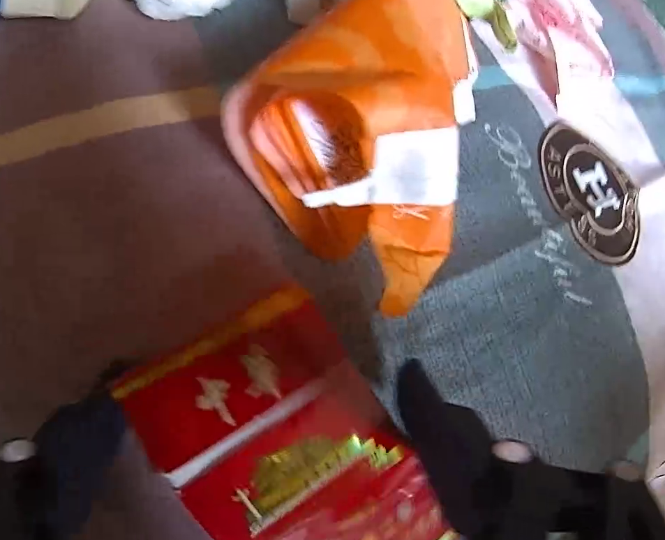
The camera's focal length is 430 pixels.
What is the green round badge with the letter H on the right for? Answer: The badge is dark brown or black, not green; its purpose isn't clear.
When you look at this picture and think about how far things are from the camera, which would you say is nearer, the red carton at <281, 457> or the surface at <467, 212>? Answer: Between the red carton at <281, 457> and the surface at <467, 212>, the one more in the foreground is the red carton at <281, 457>.
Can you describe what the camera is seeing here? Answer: Several items, including a crumpled bright orange one and a shiny red one with gold decoration, lie on a patterned cloth in muted colours. Dark gripper fingers reach in from the bottom of the view on either side of the red item. A few pale and pink objects are partly visible along the top edge.
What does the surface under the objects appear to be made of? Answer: It appears to be made of woven fabric.
